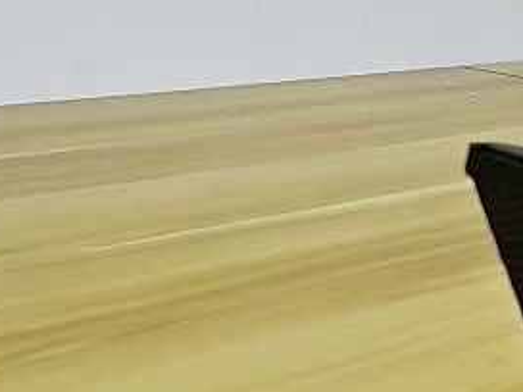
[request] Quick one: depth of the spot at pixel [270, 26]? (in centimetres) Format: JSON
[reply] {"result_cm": 75.0}
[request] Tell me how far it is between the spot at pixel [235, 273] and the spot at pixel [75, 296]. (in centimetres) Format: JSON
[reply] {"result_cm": 9.4}
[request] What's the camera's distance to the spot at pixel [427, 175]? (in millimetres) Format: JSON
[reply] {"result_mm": 524}
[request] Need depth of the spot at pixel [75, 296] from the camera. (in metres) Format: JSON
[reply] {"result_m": 0.314}
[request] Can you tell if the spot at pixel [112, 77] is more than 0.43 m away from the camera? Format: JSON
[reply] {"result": true}
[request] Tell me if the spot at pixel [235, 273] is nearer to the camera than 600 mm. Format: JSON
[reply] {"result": true}
